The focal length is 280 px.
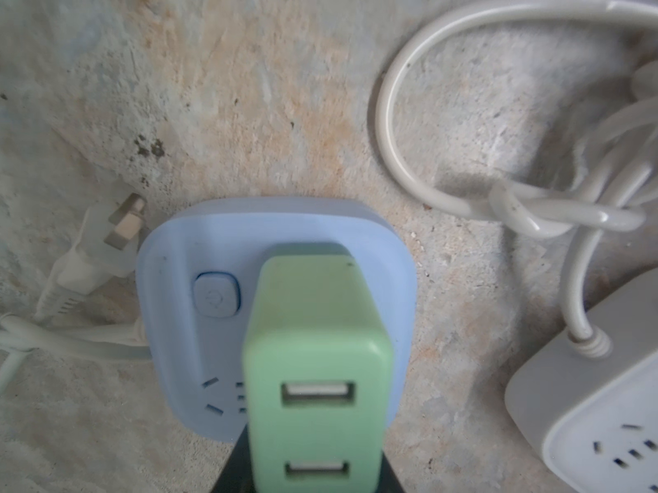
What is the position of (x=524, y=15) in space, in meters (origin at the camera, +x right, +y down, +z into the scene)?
(0.057, -0.063, 0.092)

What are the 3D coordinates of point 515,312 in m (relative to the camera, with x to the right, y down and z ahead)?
(0.083, 0.029, 0.132)

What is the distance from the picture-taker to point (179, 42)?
0.093 metres

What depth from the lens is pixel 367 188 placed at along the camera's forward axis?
0.111 m

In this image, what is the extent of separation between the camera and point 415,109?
4.06 inches

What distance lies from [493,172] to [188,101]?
0.116m

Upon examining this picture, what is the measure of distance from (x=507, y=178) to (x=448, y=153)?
0.024 metres

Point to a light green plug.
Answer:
(316, 362)

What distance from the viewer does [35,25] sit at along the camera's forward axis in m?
0.089

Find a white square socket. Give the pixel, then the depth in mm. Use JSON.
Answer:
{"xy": [626, 405], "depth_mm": 111}

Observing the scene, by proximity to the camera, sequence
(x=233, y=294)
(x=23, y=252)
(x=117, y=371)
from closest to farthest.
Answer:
1. (x=233, y=294)
2. (x=23, y=252)
3. (x=117, y=371)

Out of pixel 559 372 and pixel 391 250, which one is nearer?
pixel 391 250

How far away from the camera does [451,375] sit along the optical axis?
0.142 m

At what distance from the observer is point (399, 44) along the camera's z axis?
97 mm

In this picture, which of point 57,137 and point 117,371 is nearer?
point 57,137

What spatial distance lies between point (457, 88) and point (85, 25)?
12.8 centimetres

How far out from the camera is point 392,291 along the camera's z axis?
0.298 ft

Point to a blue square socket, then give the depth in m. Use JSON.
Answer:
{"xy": [186, 256], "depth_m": 0.083}

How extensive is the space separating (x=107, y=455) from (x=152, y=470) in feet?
0.097

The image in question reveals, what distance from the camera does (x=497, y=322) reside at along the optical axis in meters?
0.133
